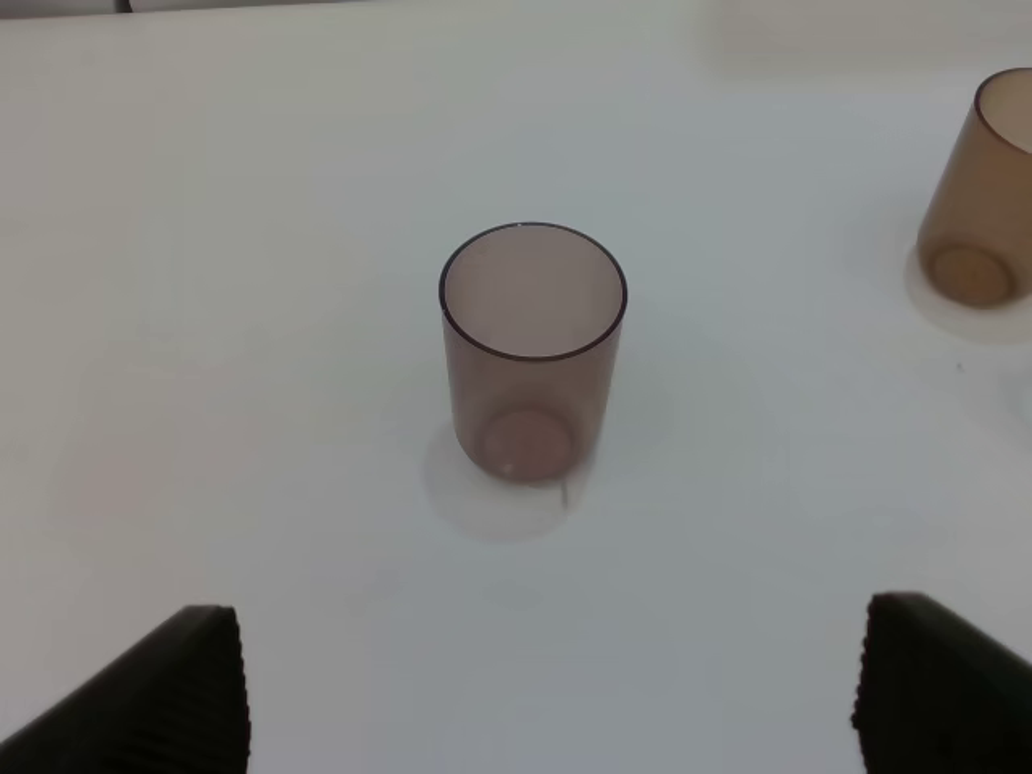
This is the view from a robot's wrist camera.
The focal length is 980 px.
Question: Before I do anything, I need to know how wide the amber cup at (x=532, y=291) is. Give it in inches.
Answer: approximately 2.3 inches

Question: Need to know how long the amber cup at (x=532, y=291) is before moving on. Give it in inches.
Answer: approximately 4.1 inches

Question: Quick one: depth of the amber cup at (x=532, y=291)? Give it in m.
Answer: approximately 0.371 metres

